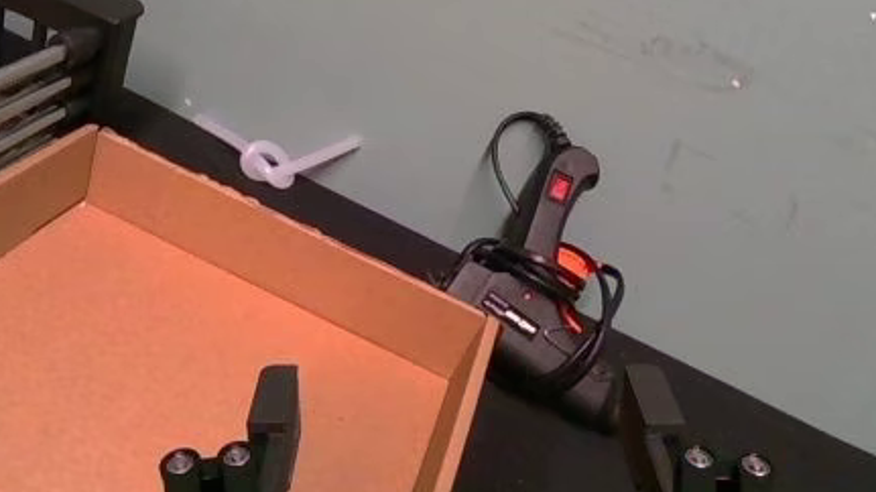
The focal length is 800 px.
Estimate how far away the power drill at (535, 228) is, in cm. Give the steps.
Physical size ≈ 13.4 cm
Endpoints: (530, 392), (540, 114)
Size in pixels = √((540 - 530)² + (392 - 114)²) = 278 px
Depth = focal length · physical size / size in pixels = 800 · 13.4 / 278 = 38.6 cm
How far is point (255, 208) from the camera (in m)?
0.35
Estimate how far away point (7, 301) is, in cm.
30.4
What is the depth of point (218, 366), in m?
0.32
